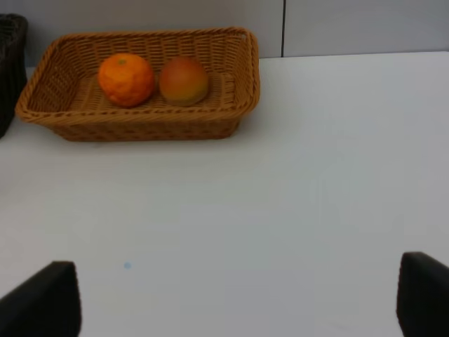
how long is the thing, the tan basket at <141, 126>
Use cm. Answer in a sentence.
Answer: Lengthwise, the tan basket at <141, 126> comes in at around 30.1 centimeters.
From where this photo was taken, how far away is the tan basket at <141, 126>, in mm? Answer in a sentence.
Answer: The z-distance from the camera to the tan basket at <141, 126> is 531 millimeters.
